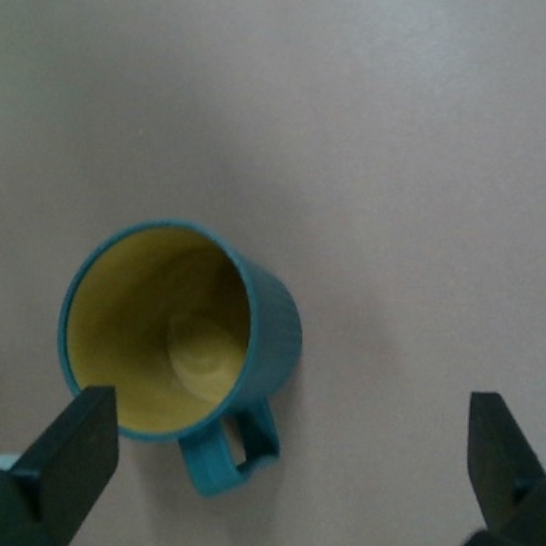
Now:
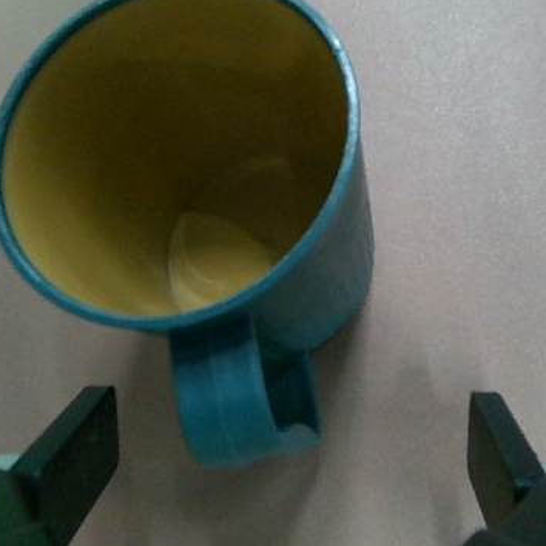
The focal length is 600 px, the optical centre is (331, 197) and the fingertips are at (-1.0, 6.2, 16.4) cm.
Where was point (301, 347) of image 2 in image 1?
[262, 395]
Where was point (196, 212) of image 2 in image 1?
[180, 314]
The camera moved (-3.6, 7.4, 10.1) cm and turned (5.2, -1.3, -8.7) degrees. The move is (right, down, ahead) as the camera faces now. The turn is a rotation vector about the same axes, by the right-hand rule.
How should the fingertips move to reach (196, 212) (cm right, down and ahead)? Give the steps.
In image 1: (180, 314)
Lens distortion: small
With the camera's turn undone = (180, 314) rotated by (-5.2, 1.3, 8.7) degrees = (171, 347)
Disparity in y = 347 - 212 = 135 px
Pixels from centre = 347 - 197 = 150 px
Depth = (focal length × move down - pixels from centre × move ahead) / disparity = (600 × 7.4 - 150 × 10.1) / 135 = (4440 - 1515) / 135 = 2925 / 135 = 21.7 cm
Right of the camera = (x - centre x) × depth / focal length = (196 - 331) × 21.7 / 600 = -4.9 cm
Down from the camera = (y - centre y) × depth / focal length = (212 - 197) × 21.7 / 600 = 0.5 cm
Offset = (right, down, depth) - fingertips = (-4.9, 0.5, 21.7) - (-1.0, 6.2, 16.4) = (-3.9, -5.7, 5.3) cm
Would closing now pinch that exact spot? no
